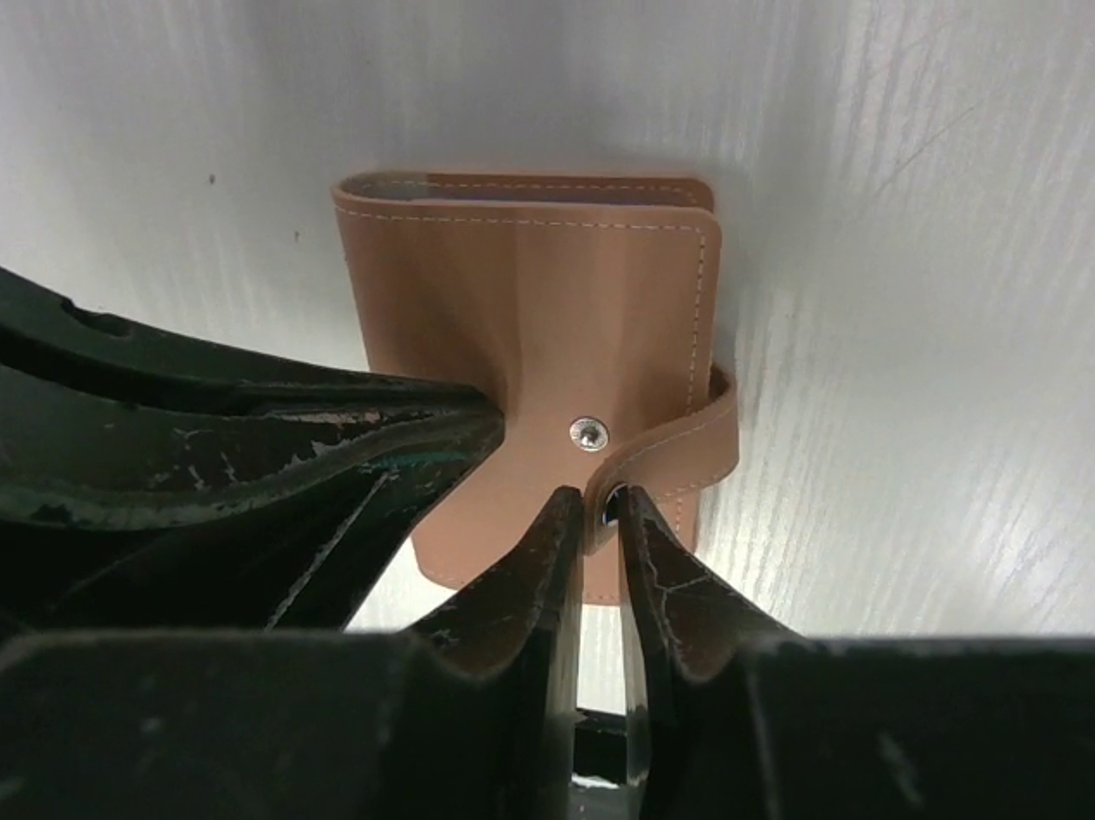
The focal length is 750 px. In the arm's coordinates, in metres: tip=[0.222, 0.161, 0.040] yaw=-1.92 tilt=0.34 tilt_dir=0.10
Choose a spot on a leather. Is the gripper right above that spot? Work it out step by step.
Leather: pixel (536, 277)
Spot straight below the gripper: (612, 445)
Error right in the image ≈ -0.015 m
Error up in the image ≈ 0.039 m
Image right, in the arm's axes = (cos(yaw), sin(yaw)) = (cos(-1.92), sin(-1.92)) = (-0.342, -0.940)
Image up, in the arm's axes = (-sin(yaw), cos(yaw)) = (0.940, -0.342)
Move = error right · image right + error up · image up = -0.015 · (-0.342, -0.940) + 0.039 · (0.940, -0.342) = (0.042, 0.001) m
Target = tip + move = (0.222, 0.161) + (0.042, 0.001) = (0.264, 0.162) m
Length of the move = √(0.042² + 0.001²) = 0.042 m
Lined up (within 0.02 m)? 0.042 ≥ 0.02, so no
